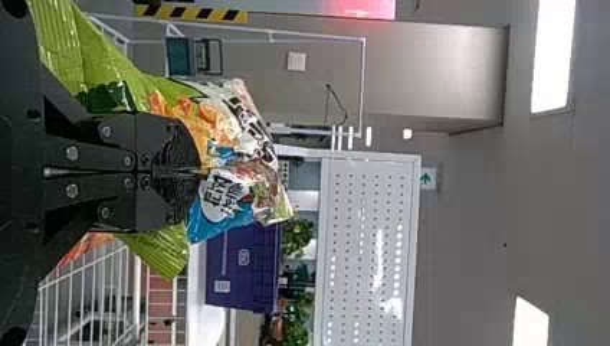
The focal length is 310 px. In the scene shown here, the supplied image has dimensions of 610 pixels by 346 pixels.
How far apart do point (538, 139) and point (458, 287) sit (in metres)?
1.494

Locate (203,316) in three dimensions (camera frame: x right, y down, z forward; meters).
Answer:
(-0.479, 0.682, 1.463)

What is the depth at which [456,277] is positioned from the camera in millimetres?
2792

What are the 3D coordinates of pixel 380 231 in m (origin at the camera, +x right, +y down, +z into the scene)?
(0.145, 0.115, 0.600)

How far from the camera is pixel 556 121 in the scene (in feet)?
5.929

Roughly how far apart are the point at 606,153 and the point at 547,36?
85.7cm

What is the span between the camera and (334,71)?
2277 mm

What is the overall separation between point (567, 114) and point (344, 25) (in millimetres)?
1505

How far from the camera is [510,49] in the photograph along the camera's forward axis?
2255mm

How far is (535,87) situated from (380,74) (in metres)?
0.992

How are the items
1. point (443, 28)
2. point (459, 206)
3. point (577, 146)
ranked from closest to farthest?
point (577, 146), point (443, 28), point (459, 206)

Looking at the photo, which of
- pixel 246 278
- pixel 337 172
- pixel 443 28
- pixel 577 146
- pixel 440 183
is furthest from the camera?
pixel 440 183

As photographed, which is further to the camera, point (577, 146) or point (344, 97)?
point (344, 97)

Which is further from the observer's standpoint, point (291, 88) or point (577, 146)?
point (291, 88)

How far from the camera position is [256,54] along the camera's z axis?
2.270 meters

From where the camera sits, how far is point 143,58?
7.430ft

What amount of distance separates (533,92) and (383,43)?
103.7cm

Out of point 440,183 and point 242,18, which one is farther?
point 440,183

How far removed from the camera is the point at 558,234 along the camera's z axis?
5.719 ft

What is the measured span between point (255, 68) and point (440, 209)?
2.278m

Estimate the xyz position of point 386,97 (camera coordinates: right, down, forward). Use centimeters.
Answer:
(59.4, -54.4, 227.9)

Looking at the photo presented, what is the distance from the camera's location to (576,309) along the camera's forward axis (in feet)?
5.256

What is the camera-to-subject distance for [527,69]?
2.071 meters
